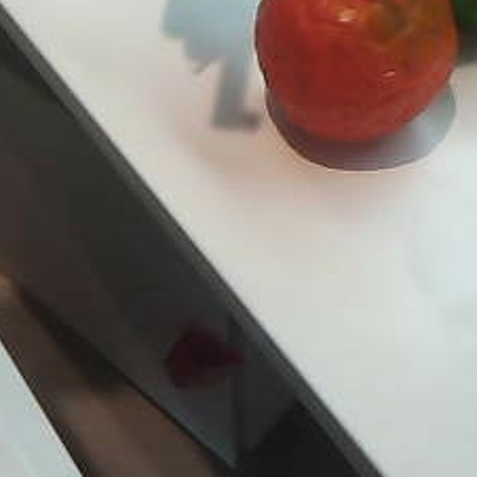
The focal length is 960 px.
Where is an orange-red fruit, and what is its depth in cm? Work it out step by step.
Position in the image: (357, 34)
Edge pixels: (256, 36), (456, 36)
Apparent size = 456 - 256 = 200 px
Actual size ~ 7.1 cm
Depth = focal length * actual size / apparent size = 960 * 7.1 / 200 = 34.1 cm
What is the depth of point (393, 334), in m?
0.343
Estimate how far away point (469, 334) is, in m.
0.341
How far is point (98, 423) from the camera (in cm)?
110.6
